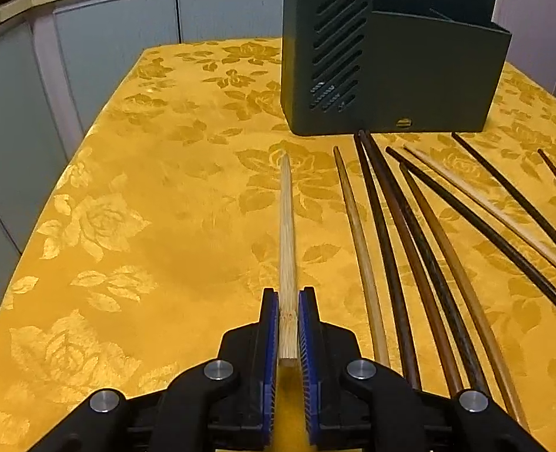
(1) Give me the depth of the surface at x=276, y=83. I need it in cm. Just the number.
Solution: 38.8
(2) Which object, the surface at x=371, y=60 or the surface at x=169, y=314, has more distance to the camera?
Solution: surface at x=371, y=60
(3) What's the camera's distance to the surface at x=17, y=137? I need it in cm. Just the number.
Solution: 75.3
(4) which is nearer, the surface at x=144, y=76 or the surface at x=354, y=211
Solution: surface at x=354, y=211
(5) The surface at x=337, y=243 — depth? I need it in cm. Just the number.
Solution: 22.0
